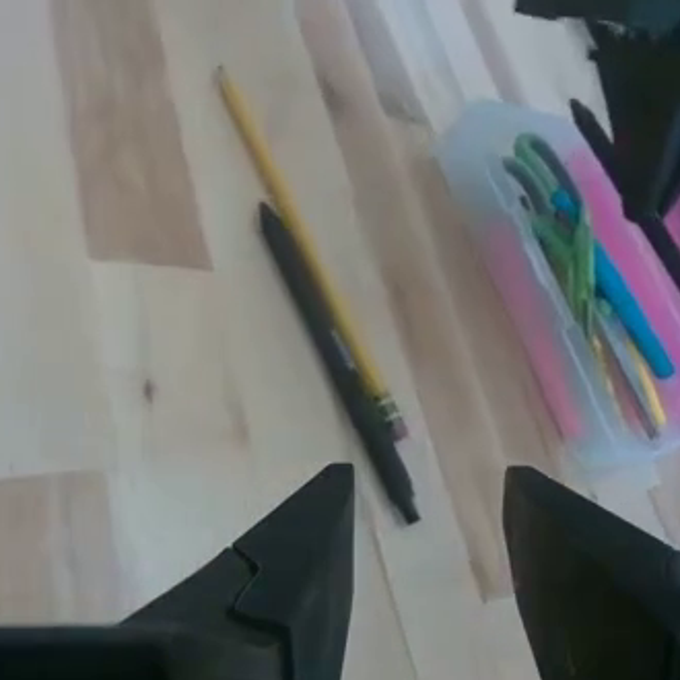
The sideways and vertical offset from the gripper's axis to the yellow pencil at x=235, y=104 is 0.071 m left and 0.065 m up.
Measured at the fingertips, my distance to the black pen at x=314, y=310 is 0.177 m.
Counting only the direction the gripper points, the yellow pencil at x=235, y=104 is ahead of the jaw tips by 0.232 m.
